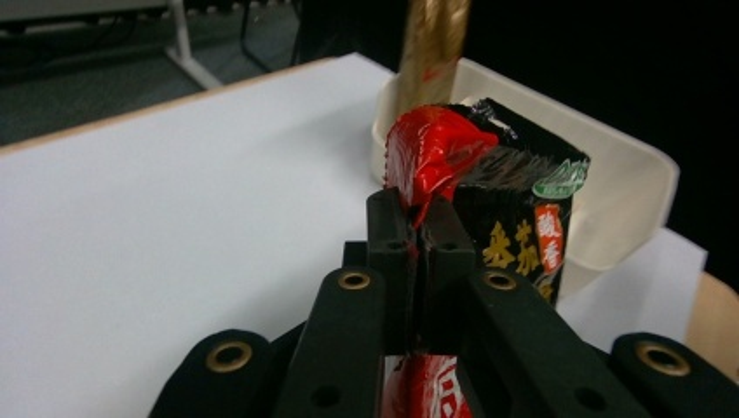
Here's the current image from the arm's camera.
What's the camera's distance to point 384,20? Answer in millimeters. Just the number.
1132
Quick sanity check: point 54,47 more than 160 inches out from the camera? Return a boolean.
false
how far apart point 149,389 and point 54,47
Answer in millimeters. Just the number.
1996
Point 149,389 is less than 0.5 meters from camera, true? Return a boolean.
true
